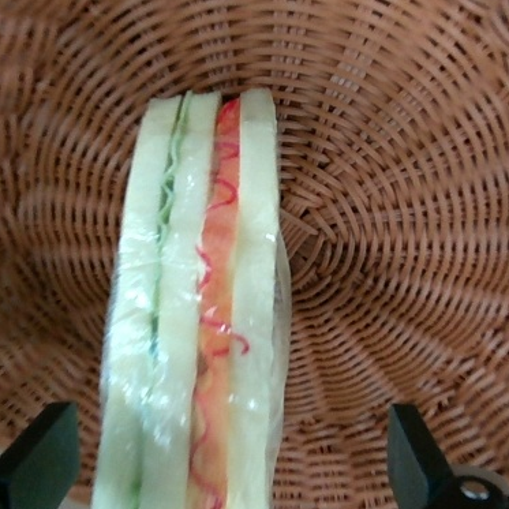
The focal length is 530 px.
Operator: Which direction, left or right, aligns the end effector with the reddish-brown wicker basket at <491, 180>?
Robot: right
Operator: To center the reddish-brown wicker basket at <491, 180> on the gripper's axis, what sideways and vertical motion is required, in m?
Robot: 0.10 m right / 0.07 m up
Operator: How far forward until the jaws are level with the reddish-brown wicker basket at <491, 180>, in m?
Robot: 0.06 m
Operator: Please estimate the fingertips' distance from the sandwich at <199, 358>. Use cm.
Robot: 3 cm
